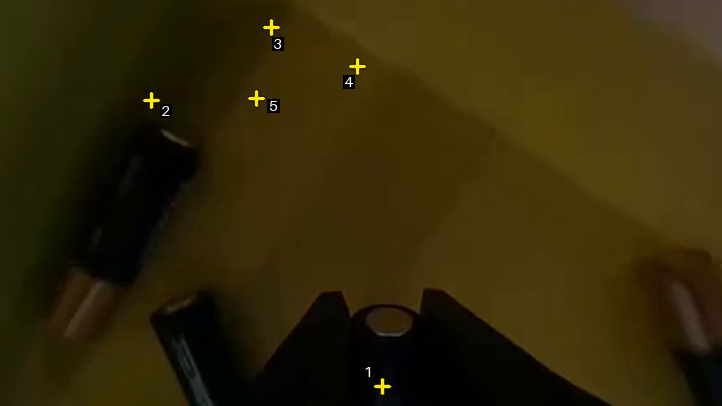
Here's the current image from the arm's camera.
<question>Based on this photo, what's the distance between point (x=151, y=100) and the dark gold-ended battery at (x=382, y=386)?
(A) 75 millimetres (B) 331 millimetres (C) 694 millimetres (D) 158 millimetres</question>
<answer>A</answer>
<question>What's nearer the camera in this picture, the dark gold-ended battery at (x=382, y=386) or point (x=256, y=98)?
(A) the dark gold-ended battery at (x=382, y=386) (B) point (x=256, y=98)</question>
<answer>A</answer>
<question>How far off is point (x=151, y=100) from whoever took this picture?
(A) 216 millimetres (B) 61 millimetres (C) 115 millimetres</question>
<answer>C</answer>
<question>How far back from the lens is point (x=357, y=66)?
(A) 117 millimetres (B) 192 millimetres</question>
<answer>A</answer>
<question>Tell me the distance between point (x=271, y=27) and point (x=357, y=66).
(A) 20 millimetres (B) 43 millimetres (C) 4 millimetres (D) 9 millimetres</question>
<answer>A</answer>
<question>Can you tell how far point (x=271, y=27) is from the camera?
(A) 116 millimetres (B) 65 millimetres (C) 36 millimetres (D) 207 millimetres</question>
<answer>A</answer>
